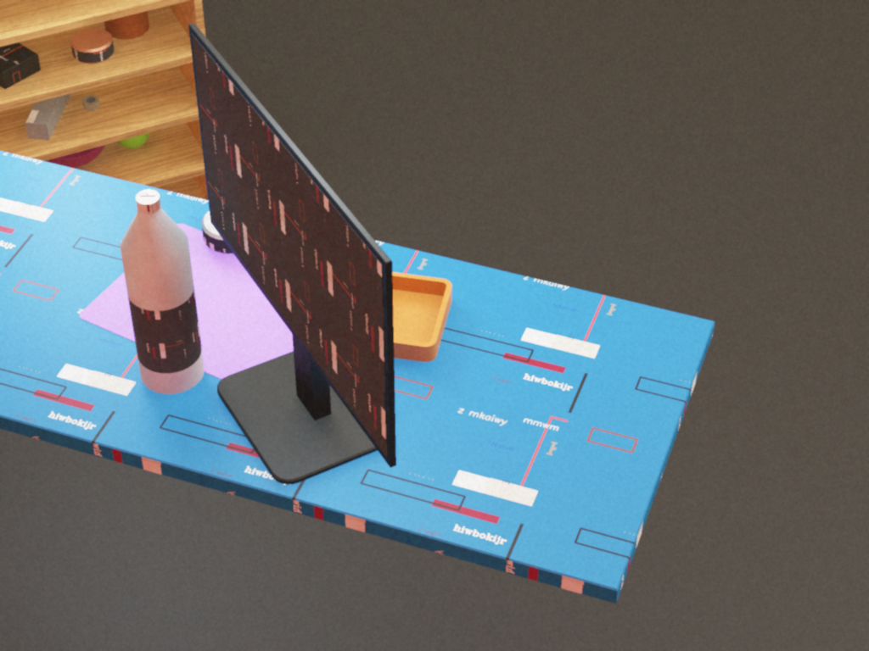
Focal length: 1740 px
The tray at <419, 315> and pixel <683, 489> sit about 0.99 meters from each other.
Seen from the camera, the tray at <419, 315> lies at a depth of 2.50 meters.
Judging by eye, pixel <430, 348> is 2.41 meters from the camera.
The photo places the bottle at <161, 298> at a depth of 2.26 meters.
